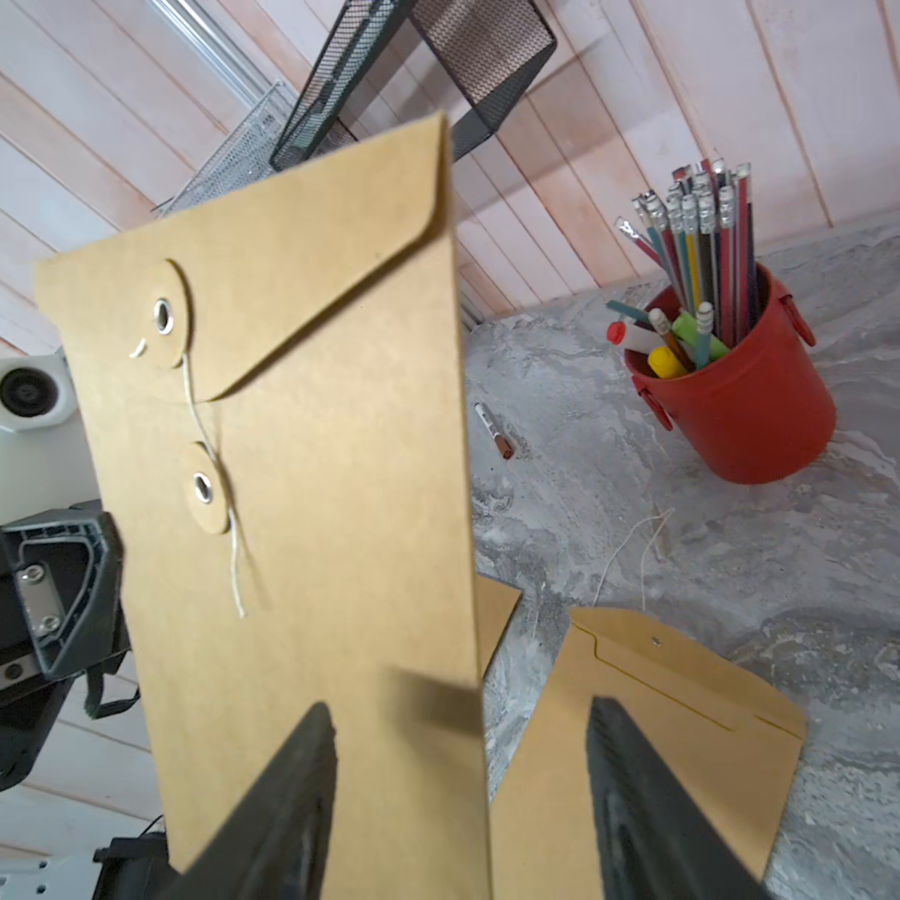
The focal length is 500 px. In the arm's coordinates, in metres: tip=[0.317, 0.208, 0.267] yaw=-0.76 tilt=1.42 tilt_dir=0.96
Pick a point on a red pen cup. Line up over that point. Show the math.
Red pen cup: pixel (742, 406)
Spot straight below the gripper: (475, 733)
Gap right in the picture ≈ 0.069 m
Gap up in the picture ≈ 0.220 m
Picture right, in the arm's axes = (cos(yaw), sin(yaw)) = (cos(-0.76), sin(-0.76)) = (0.725, -0.689)
Picture up, in the arm's axes = (-sin(yaw), cos(yaw)) = (0.689, 0.725)
Move = gap right * picture right + gap up * picture up = 0.069 * (0.725, -0.689) + 0.220 * (0.689, 0.725) = (0.202, 0.112) m
Goal = tip + move = (0.317, 0.208) + (0.202, 0.112) = (0.519, 0.320) m
Length of the move = sqrt(0.202^2 + 0.112^2) = 0.231 m
Lined up before the move (within 0.02 m)? 0.231 >= 0.02, so no
